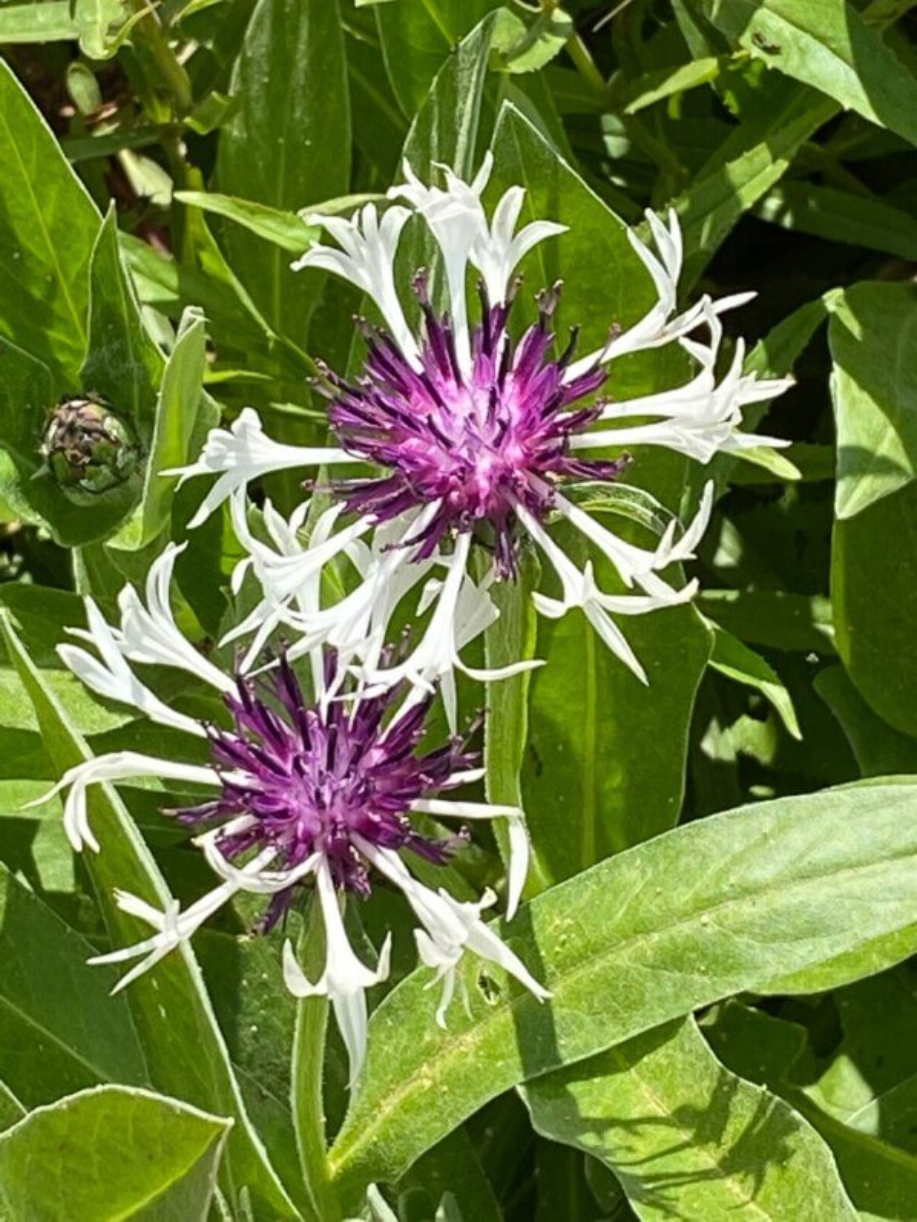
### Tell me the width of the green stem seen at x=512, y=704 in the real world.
0.004 m

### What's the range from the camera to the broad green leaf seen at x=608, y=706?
0.287 m

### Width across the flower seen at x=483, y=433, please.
0.051 m

